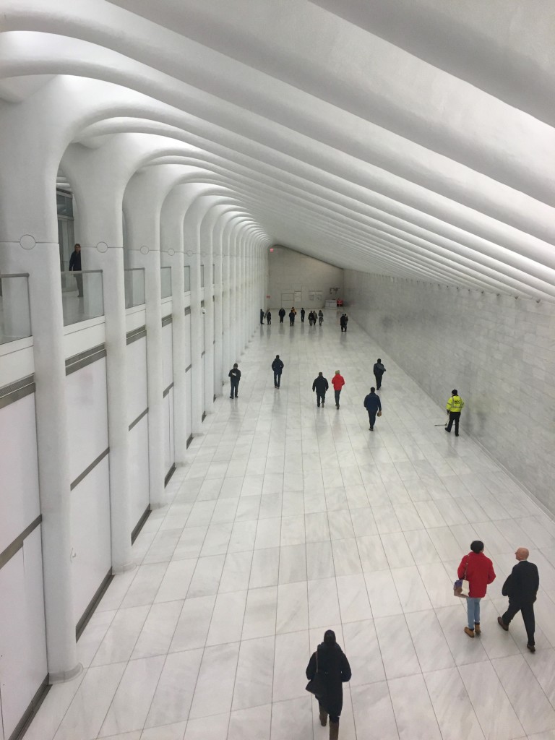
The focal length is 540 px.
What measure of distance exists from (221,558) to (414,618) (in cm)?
260

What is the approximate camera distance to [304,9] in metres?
2.55

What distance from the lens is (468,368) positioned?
1241 centimetres

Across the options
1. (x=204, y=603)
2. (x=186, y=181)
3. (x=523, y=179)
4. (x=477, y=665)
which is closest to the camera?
(x=523, y=179)

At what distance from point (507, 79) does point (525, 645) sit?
5574mm

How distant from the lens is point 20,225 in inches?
182

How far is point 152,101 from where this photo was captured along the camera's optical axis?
204 inches

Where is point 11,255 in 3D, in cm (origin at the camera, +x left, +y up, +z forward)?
(229, 99, 464)

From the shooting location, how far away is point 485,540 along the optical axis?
25.0 ft

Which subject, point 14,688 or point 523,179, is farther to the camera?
point 14,688

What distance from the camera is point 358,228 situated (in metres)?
9.43

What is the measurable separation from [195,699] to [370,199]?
18.0 feet

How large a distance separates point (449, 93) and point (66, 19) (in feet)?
7.27

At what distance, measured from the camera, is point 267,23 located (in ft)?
8.29

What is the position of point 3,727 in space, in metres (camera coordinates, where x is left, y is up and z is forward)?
(2.17, -2.84, 4.29)

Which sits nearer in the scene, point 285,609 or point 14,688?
point 14,688

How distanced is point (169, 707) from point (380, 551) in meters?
3.57

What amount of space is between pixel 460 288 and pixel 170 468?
25.7 ft

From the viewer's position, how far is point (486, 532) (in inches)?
310

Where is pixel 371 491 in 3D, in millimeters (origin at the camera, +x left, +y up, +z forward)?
(-1636, -2100, 9367)

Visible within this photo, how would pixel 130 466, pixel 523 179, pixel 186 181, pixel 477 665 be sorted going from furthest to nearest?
pixel 186 181 > pixel 130 466 > pixel 477 665 > pixel 523 179

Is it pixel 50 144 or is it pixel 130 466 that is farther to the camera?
pixel 130 466

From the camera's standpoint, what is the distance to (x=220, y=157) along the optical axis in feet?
25.3
